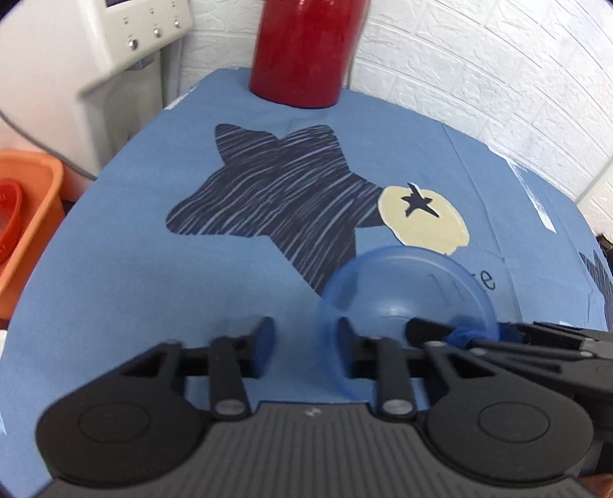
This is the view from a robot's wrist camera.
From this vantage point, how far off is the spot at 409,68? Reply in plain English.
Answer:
Maybe 38.2cm.
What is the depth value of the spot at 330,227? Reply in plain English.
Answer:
Looks like 22.7cm.
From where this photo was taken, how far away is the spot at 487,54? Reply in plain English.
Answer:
Maybe 32.4cm.
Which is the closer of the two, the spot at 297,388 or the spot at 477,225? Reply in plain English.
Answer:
That would be the spot at 297,388.
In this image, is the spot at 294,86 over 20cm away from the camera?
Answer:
Yes
